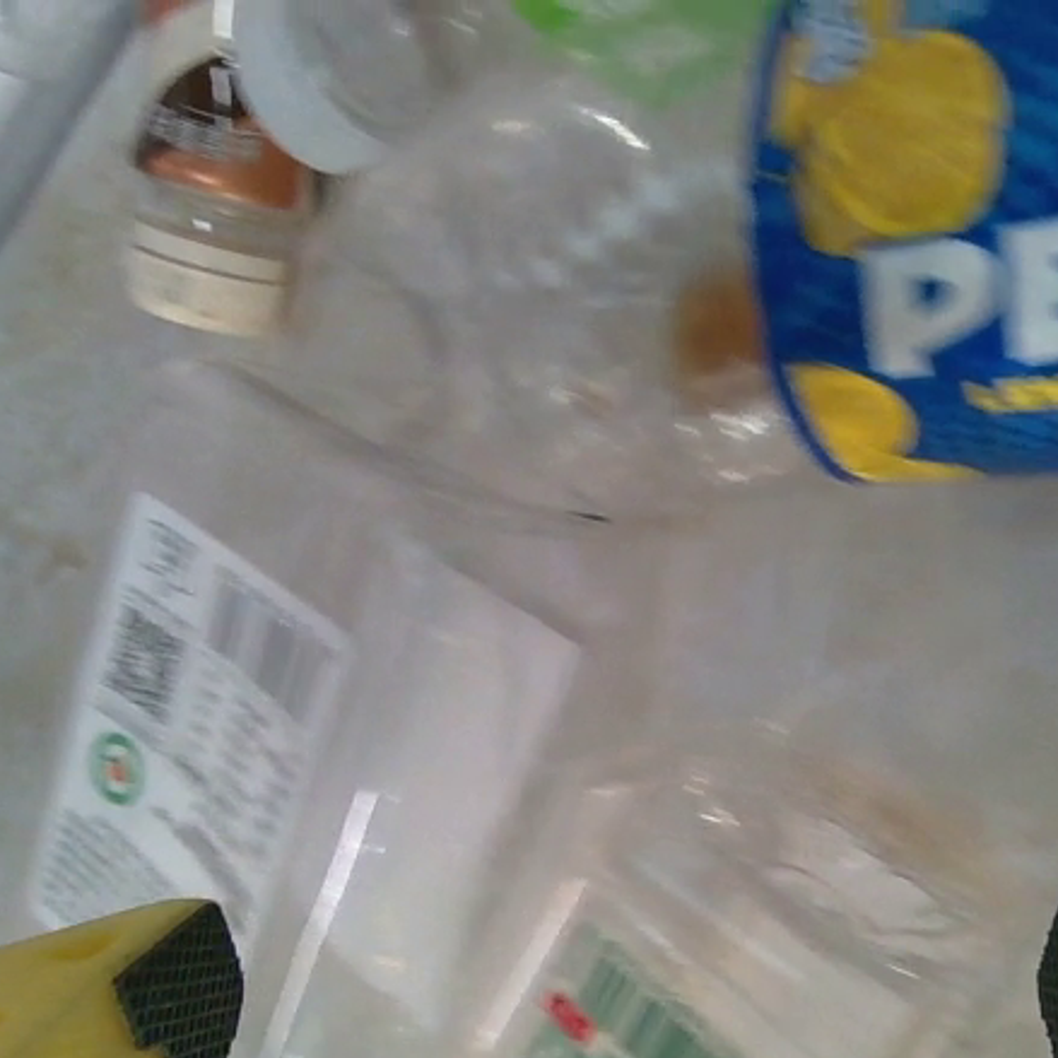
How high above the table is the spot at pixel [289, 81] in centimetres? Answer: It's 4.1 centimetres up.
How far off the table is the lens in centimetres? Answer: The camera is at 14.1 centimetres.
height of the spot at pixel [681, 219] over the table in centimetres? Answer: Its height is 4.0 centimetres.
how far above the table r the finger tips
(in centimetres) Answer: I'd estimate 6.1 centimetres.
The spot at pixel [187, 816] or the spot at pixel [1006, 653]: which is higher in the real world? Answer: It's the spot at pixel [187, 816].
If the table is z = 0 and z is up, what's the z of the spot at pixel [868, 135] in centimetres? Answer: It's 6.1 centimetres up.
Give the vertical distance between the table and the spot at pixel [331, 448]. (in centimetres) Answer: Its height is 5.0 centimetres.
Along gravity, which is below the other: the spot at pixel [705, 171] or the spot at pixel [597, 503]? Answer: It's the spot at pixel [597, 503].
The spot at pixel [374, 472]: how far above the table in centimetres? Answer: It's 4.9 centimetres up.
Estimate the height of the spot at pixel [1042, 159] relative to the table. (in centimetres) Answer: Its height is 6.0 centimetres.
